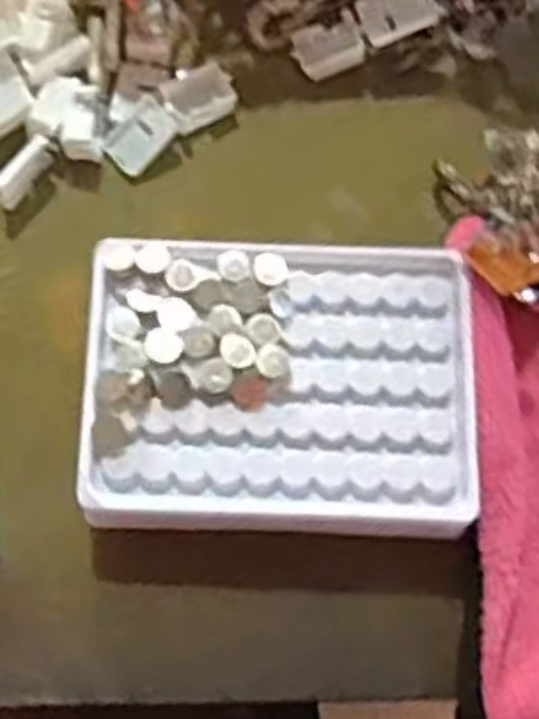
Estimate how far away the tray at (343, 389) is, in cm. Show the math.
Edge pixels: (81, 394), (476, 394)
Real size ≈ 13.5 cm
Apparent size = 476 - 81 = 395 px
Focal length ≈ 1020 px
Distance = focal length * real size / apparent size = 1020 * 13.5 / 395 = 34.9 cm
